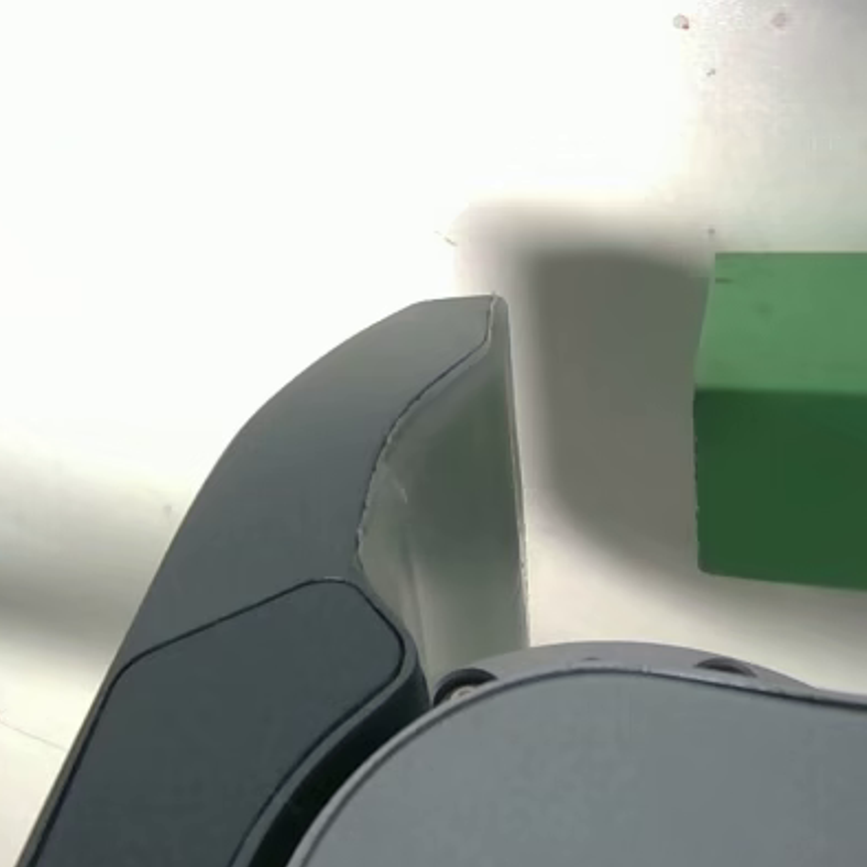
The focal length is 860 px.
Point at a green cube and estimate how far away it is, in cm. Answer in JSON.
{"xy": [848, 372], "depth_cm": 11.7}
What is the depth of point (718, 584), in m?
0.20
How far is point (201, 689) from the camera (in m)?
0.07
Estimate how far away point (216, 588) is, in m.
0.08
